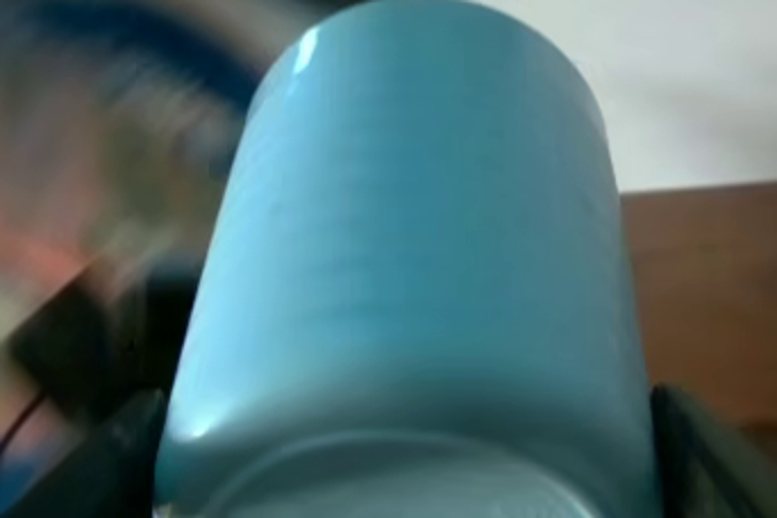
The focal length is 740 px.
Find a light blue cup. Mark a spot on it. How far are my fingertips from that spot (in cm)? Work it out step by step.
Where the fingertips would meet: at (418, 449), depth ≈ 9.5 cm
Light blue cup: at (410, 444), depth ≈ 8.2 cm
Forward = object depth - fingertip depth = 8.2 - 9.5 = -1.3 cm
Right of the fingertips ≈ -0.1 cm
Down from the fingertips ≈ -0.5 cm
Distance = sqrt(forward^2 + right^2 + down^2) = sqrt((-1.3)^2 + (-0.1)^2 + (-0.5)^2) = 1.4 cm
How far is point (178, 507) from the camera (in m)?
0.084
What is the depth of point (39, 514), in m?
0.065
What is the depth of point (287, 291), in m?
0.092
